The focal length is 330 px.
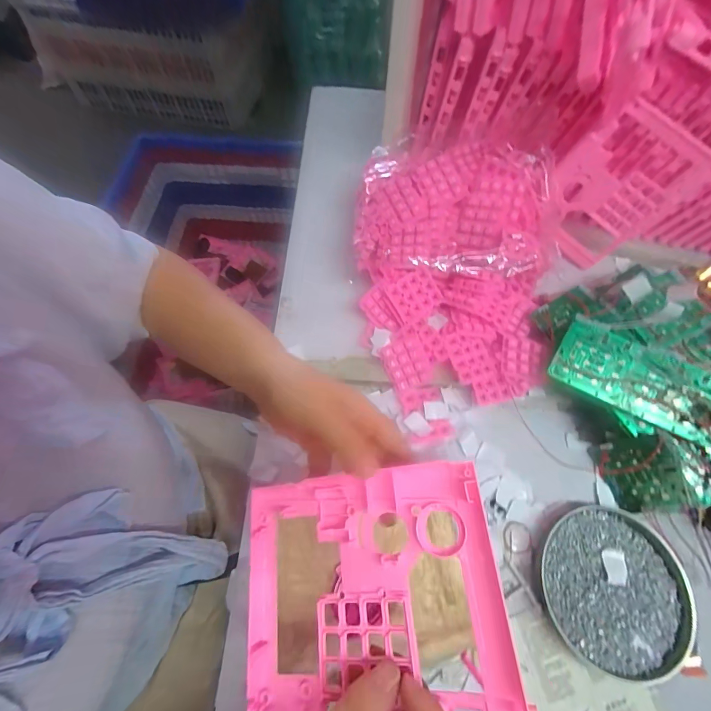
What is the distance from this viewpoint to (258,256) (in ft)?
4.01

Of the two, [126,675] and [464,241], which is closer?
[126,675]

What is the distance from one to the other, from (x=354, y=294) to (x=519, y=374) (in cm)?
22.1

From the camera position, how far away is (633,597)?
1.010 ft

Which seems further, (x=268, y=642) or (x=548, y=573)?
(x=548, y=573)

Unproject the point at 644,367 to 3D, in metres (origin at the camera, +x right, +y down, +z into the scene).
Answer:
(0.297, 0.012, 0.337)

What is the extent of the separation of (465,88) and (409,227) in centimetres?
18.7

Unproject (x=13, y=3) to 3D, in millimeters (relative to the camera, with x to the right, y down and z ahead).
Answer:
(-1393, -1439, 1405)

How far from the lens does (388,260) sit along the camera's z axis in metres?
0.41

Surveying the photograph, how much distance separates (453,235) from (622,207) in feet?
0.70

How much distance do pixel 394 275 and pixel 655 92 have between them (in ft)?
1.09

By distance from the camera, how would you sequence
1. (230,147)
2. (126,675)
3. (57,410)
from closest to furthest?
(57,410)
(126,675)
(230,147)

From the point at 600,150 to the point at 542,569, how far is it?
47.4 centimetres

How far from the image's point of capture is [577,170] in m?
0.41

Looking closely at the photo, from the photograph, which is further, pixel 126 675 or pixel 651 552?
pixel 651 552

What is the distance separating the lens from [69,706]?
20.6 centimetres

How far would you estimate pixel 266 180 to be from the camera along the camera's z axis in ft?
3.50

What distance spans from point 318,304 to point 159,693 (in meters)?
0.43

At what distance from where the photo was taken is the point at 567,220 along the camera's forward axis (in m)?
0.49

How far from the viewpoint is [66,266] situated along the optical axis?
0.22 metres

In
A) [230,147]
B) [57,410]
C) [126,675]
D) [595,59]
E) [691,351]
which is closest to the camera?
[57,410]

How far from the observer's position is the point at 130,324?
0.30 metres

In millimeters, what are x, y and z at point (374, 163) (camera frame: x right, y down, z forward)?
(27, -258, 453)
